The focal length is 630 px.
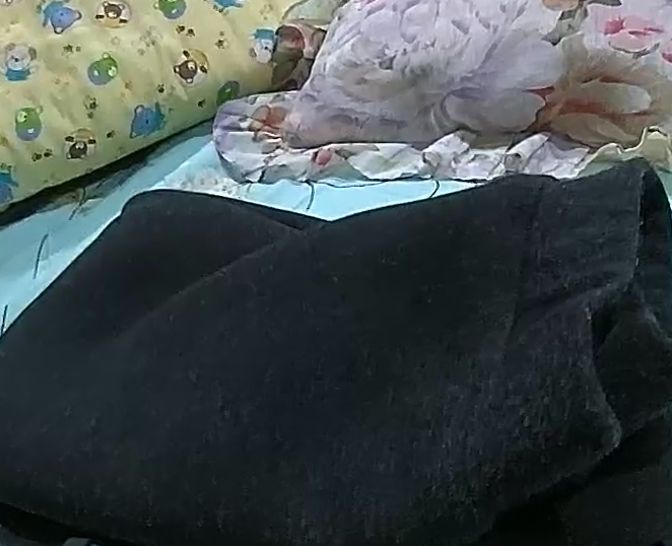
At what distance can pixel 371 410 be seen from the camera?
5.70 inches

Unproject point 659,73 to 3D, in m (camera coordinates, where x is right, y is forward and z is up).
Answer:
(0.193, 0.331, 0.129)

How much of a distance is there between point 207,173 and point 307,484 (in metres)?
0.371

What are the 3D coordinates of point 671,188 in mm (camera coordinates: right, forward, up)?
(184, 309, 53)

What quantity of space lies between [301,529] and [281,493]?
1.0 cm

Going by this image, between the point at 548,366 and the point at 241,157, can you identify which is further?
the point at 241,157

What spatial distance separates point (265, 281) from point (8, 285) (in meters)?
0.312

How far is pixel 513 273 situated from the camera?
0.152m

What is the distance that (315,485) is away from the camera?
0.134 m

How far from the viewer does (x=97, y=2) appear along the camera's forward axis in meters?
0.481

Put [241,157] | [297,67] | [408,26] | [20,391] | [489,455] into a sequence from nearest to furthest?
[489,455], [20,391], [408,26], [241,157], [297,67]

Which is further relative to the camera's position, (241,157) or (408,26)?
(241,157)

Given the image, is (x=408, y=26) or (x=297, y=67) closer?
(x=408, y=26)

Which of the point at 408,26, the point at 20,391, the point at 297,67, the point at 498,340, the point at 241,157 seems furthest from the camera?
the point at 297,67

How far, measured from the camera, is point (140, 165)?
0.531 meters

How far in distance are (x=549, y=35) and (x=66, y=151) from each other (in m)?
0.374

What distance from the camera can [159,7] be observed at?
0.501 m

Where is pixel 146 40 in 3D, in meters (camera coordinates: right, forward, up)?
(-0.161, 0.490, 0.202)

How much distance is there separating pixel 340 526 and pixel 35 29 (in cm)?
49.2

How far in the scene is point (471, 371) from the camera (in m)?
0.140

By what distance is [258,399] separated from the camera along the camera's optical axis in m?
0.153

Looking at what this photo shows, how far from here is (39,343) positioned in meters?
0.204

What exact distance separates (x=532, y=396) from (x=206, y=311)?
0.347 ft
